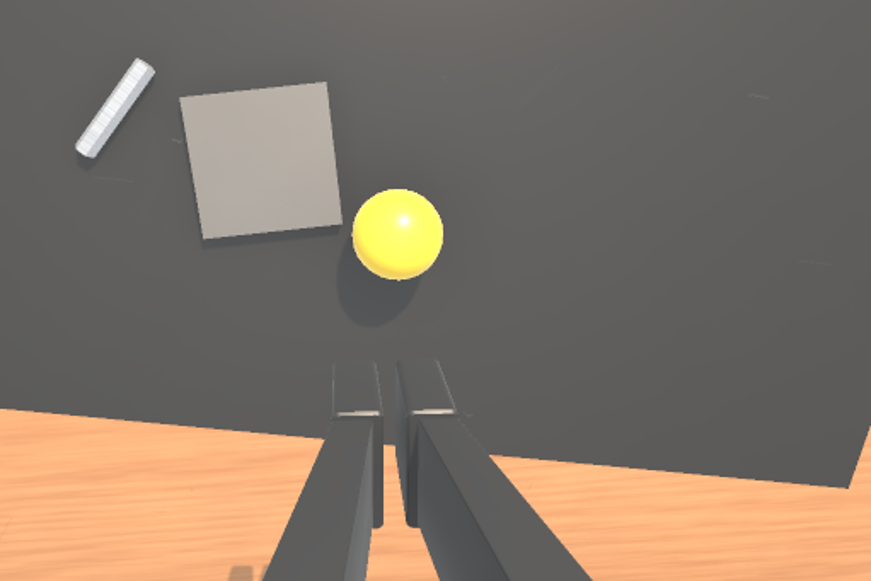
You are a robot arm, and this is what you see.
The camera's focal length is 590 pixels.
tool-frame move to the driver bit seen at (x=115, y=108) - 11 centimetres to the left, 7 centimetres up, 14 centimetres forward
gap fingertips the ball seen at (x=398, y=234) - 11 centimetres
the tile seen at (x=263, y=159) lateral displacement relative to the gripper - 4 centimetres to the left
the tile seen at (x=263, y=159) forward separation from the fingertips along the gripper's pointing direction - 14 centimetres
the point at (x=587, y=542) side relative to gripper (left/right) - right
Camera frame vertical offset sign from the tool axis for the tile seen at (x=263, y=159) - up
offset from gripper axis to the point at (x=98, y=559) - 14 centimetres to the left, 17 centimetres down
